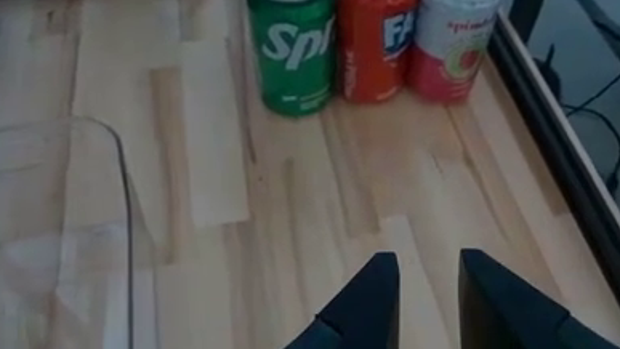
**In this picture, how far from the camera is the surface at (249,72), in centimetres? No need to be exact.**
about 49 cm

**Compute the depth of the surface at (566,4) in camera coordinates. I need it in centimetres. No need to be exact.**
about 188 cm

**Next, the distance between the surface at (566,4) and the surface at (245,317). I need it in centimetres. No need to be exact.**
about 197 cm

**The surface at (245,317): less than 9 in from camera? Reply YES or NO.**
NO

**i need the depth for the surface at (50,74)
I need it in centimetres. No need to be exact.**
about 49 cm

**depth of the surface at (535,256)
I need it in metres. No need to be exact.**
about 0.38 m

